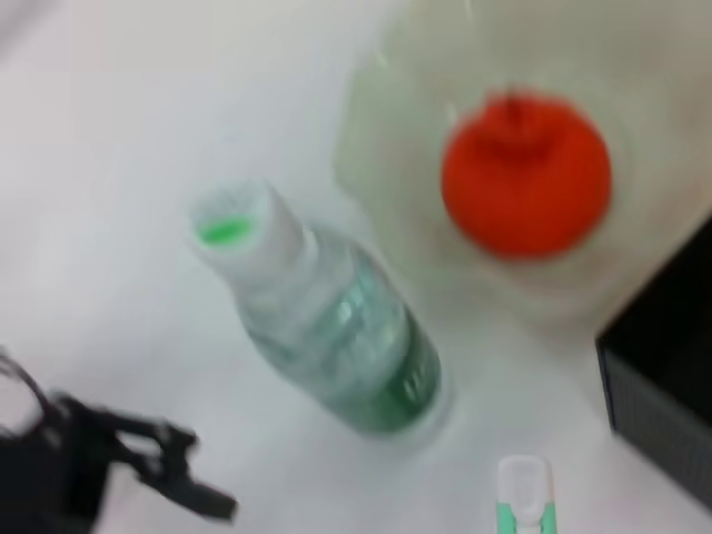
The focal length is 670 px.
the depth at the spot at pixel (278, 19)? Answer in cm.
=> 54.6 centimetres.
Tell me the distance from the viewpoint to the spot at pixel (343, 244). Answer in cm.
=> 25.5 centimetres.
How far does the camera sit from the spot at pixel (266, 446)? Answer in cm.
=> 37.7 centimetres.
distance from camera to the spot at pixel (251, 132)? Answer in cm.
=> 49.8 centimetres.
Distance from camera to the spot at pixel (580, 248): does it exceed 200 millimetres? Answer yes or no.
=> Yes.
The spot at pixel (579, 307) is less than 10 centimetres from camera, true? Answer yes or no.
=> No.
